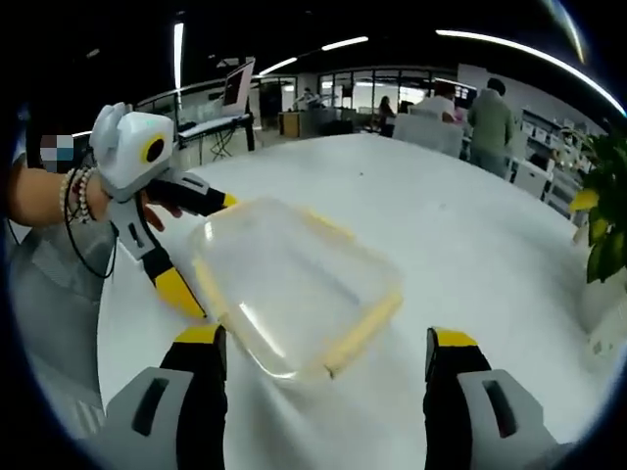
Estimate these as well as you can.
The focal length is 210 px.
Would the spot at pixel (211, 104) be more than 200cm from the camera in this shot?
yes
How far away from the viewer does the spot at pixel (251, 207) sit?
21.3cm
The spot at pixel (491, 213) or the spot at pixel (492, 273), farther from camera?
the spot at pixel (491, 213)
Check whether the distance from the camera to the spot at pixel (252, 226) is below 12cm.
no
